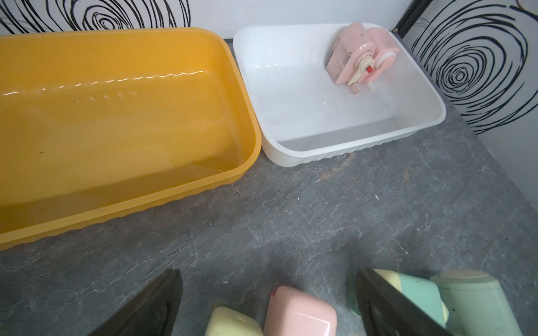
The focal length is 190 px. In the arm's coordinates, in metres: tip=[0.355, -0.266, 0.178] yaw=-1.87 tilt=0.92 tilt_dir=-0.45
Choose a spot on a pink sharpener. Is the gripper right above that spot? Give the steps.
Pink sharpener: pixel (300, 314)
Going straight down, the gripper lands at: (241, 268)
Error right in the picture ≈ 0.051 m
Error up in the picture ≈ -0.034 m
Picture right, in the arm's axes = (cos(yaw), sin(yaw)) = (cos(-1.87), sin(-1.87)) = (-0.295, -0.956)
Picture up, in the arm's axes = (-sin(yaw), cos(yaw)) = (0.956, -0.295)
Move = error right × picture right + error up × picture up = 0.051 × (-0.295, -0.956) + (-0.034) × (0.956, -0.295) = (-0.048, -0.039) m
Target = tip + move = (0.355, -0.266) + (-0.048, -0.039) = (0.307, -0.305) m
Distance to move = √((-0.048)² + (-0.039)²) = 0.062 m
Lined up (within 0.02 m)? 0.062 ≥ 0.02, so no
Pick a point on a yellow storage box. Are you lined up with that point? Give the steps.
Yellow storage box: pixel (250, 163)
Going straight down, the gripper lands at: (241, 268)
Error right in the picture ≈ 0.000 m
Error up in the picture ≈ 0.110 m
Picture right, in the arm's axes = (cos(yaw), sin(yaw)) = (cos(-1.87), sin(-1.87)) = (-0.295, -0.956)
Picture up, in the arm's axes = (-sin(yaw), cos(yaw)) = (0.956, -0.295)
Move = error right × picture right + error up × picture up = 0.000 × (-0.295, -0.956) + 0.110 × (0.956, -0.295) = (0.105, -0.032) m
Target = tip + move = (0.355, -0.266) + (0.105, -0.032) = (0.460, -0.298) m
Distance to move = √(0.105² + (-0.032)²) = 0.110 m
Lined up (within 0.02 m)? 0.110 ≥ 0.02, so no
